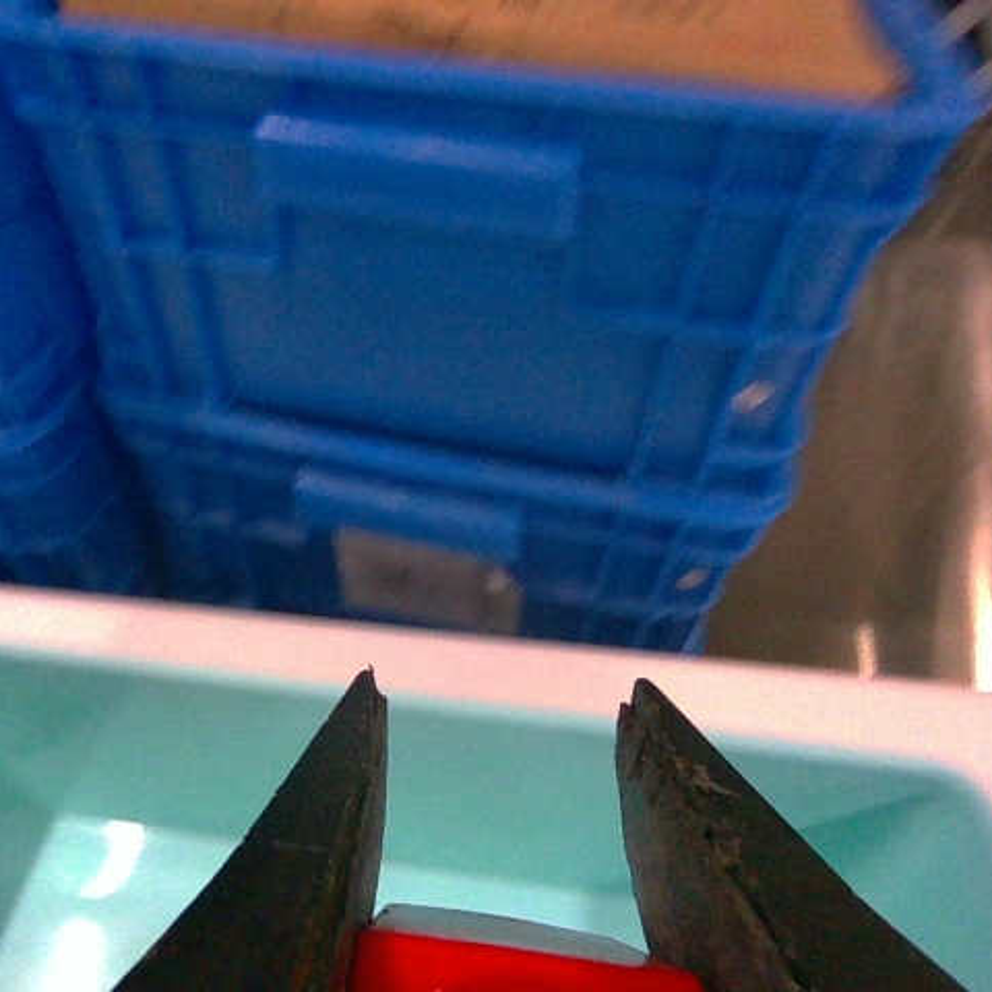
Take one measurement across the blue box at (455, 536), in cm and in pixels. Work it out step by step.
Real span ≈ 29.0 cm
Edges: (148, 498), (728, 570)
Span in pixels = √((728 - 148)² + (570 - 498)²) = 584 px
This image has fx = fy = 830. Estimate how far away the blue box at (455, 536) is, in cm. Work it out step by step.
Distance = focal length · real span / span in pixels = 830 · 29.0 / 584 = 41.2 cm
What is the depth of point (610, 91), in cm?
24.4
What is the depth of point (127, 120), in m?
0.282
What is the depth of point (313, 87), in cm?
26.2
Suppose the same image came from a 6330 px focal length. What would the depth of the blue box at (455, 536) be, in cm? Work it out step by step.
Distance = focal length · real span / span in pixels = 6330 · 29.0 / 584 = 314.3 cm
